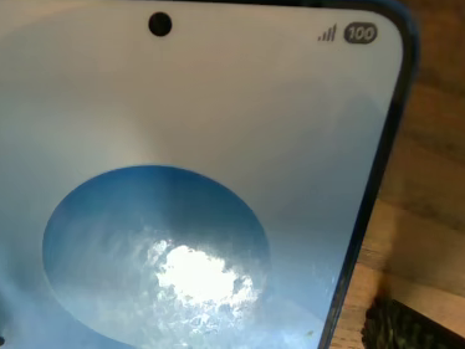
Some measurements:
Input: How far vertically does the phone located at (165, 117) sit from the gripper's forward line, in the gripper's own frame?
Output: 5.2cm up
